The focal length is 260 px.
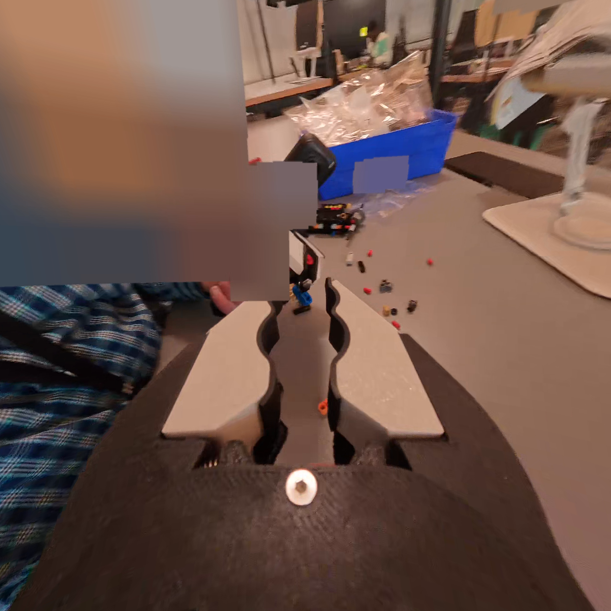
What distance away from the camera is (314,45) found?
72.42 inches

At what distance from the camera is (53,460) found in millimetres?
188

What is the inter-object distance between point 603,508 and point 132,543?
10.10 inches

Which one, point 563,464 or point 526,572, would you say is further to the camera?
point 563,464

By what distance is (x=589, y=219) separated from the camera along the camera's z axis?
0.351 meters

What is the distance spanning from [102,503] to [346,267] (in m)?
0.364

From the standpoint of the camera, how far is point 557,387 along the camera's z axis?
216 millimetres

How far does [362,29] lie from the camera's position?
461.4 centimetres

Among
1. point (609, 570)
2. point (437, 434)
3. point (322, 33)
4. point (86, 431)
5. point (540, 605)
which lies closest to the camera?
point (540, 605)

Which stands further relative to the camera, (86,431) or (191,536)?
(86,431)

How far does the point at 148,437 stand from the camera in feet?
0.200

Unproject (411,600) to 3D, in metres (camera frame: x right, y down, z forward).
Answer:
(0.015, 0.042, 0.037)

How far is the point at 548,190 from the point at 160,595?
0.632 m

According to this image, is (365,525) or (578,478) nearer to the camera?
(365,525)

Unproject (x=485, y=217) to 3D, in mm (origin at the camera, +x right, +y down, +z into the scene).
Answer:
(279, -136, 409)

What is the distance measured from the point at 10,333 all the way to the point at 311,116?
62.4 centimetres

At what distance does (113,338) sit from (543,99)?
9.858ft

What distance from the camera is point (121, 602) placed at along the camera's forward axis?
0.121 ft

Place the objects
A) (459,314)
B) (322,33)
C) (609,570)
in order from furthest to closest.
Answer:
(322,33) → (459,314) → (609,570)

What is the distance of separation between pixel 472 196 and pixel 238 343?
1.788ft

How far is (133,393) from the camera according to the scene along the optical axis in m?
0.269

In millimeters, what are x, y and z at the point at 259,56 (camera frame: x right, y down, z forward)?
(-849, -4571, 4836)

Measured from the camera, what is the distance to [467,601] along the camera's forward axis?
37 mm
